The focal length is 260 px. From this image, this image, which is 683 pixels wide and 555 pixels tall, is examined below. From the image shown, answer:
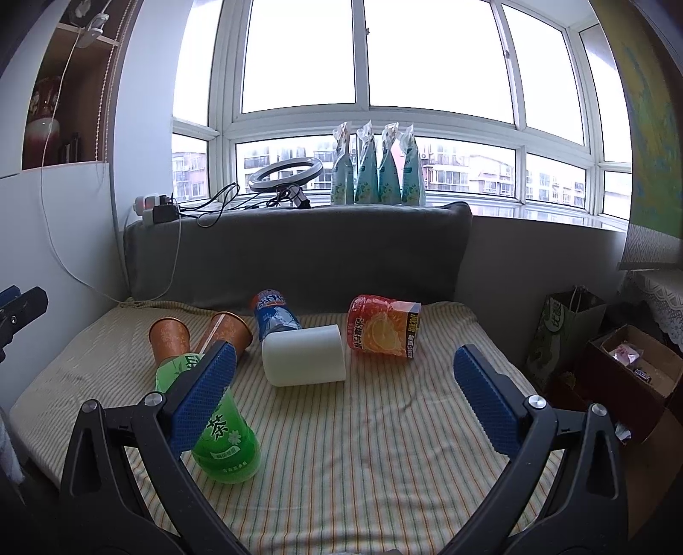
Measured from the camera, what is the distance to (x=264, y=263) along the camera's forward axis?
0.518 m

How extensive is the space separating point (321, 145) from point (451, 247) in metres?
0.944

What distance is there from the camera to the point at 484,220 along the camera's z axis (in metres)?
0.484

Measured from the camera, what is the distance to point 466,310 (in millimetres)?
459

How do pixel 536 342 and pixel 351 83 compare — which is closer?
pixel 536 342

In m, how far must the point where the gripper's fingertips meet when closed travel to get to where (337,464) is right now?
0.159

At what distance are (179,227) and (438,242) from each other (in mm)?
553

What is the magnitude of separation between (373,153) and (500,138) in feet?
3.109

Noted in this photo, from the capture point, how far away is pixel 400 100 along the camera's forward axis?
1.082 metres

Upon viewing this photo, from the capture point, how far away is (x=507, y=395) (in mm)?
66

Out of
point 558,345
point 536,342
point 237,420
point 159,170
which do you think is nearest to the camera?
point 237,420

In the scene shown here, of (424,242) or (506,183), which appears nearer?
(424,242)

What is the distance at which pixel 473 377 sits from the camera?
8.5 centimetres

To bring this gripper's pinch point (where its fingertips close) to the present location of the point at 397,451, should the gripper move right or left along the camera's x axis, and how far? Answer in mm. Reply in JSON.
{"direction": "right", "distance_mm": 51}

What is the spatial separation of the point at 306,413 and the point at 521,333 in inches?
23.15

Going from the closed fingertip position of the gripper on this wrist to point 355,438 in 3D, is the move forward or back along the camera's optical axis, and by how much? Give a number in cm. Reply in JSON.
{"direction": "forward", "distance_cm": 9.8}

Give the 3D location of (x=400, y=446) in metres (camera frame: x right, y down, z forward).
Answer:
(0.056, 0.173, 0.213)

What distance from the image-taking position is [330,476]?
0.184 m

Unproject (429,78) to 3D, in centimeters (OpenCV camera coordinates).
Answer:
(43.8, -98.1, 103.1)

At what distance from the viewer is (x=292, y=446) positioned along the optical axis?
217 mm

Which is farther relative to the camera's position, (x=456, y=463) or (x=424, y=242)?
(x=424, y=242)

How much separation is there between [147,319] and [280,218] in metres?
0.372

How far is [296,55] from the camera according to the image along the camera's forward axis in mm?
990

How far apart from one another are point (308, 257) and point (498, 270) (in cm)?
41.5

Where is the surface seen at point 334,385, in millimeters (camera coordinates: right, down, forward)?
(-12, 145, 311)

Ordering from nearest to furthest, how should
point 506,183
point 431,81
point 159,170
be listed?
point 159,170 < point 431,81 < point 506,183

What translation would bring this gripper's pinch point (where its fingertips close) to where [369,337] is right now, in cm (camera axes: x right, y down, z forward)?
(3.3, 5.0, 20.6)
